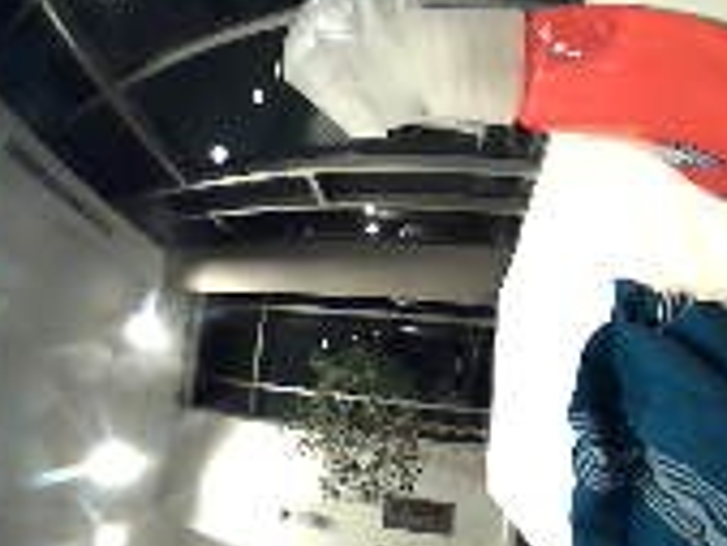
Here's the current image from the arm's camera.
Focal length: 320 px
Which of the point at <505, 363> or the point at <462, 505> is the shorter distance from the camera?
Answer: point at <505, 363>
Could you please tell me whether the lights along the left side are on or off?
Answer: The lights on the left side are on.
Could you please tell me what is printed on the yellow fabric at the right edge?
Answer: The fabric is blue, not yellow.
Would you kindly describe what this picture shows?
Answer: It is a blurry, tilted indoor view with a dark ceiling and bright lights, leafy greenery in the background, and red, white and patterned blue items close by on the right.
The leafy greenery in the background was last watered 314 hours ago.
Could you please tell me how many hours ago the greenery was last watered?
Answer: It was last watered 314 hours ago.
